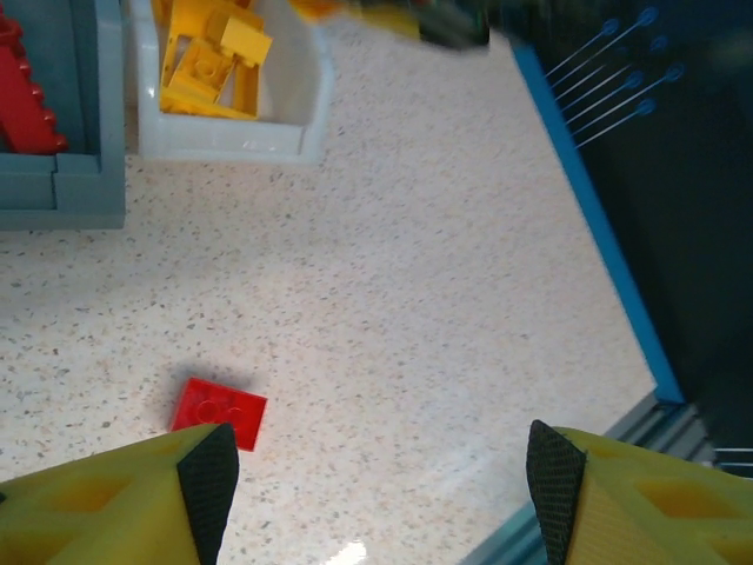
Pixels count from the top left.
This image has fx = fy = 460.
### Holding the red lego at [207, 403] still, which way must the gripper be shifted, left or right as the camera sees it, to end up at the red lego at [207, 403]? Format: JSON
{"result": "left"}

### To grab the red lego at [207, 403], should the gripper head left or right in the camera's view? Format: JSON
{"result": "left"}

